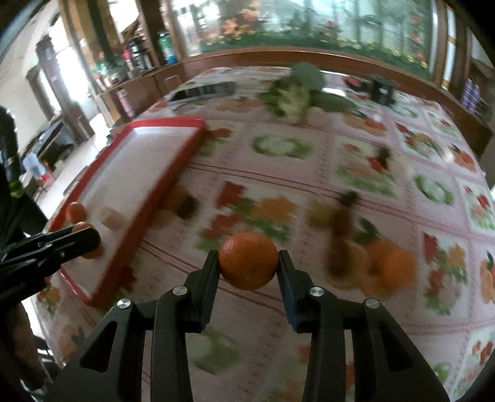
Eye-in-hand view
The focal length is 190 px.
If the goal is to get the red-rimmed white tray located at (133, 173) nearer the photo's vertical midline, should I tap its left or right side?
left
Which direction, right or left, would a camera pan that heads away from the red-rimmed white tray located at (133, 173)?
right
